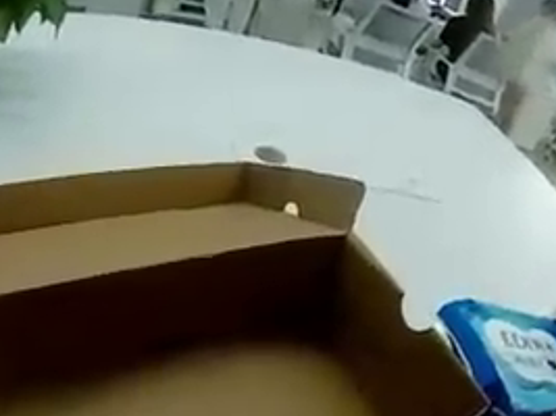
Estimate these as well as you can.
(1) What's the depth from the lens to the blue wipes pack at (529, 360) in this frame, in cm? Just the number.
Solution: 32.0
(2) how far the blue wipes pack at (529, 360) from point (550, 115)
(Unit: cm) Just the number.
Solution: 378.1
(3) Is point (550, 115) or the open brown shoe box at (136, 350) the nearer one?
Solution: open brown shoe box at (136, 350)
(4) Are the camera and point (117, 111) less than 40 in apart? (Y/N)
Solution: Y
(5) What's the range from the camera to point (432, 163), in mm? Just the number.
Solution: 698
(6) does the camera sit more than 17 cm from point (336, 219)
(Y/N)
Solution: Y
